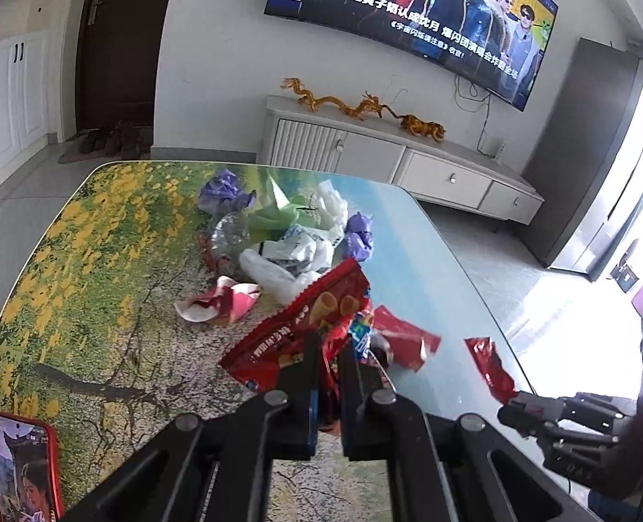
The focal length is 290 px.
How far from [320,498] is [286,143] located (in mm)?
1186

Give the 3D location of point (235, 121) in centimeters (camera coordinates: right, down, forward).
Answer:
(-43.3, -69.5, 128.0)

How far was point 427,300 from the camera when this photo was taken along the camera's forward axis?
318mm

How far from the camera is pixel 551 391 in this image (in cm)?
80.9

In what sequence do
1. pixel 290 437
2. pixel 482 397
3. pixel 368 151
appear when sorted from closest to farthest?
pixel 290 437
pixel 482 397
pixel 368 151

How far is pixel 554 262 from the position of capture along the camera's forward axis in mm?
1520

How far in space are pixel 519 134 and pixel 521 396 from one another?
2050 mm

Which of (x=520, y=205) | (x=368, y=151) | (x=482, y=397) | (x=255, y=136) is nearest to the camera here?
(x=482, y=397)

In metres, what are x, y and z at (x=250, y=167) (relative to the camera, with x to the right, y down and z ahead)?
(-0.119, -0.156, 0.456)

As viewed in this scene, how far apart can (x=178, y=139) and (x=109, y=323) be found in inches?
55.71

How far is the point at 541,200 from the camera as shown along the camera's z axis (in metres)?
1.545

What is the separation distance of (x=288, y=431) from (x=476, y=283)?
4.456ft

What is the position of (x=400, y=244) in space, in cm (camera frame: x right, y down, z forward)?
(11.1, -2.4, 39.2)

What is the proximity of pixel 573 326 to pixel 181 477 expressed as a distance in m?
1.925

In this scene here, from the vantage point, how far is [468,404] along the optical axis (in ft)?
0.730

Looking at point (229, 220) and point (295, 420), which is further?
point (229, 220)

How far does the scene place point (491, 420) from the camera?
0.212m

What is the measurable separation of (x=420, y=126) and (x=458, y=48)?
1.665ft

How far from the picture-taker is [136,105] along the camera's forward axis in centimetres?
151.3

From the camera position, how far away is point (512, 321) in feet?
3.526

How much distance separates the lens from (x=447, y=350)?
0.268 m

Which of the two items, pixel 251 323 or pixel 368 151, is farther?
pixel 368 151

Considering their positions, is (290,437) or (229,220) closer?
(290,437)
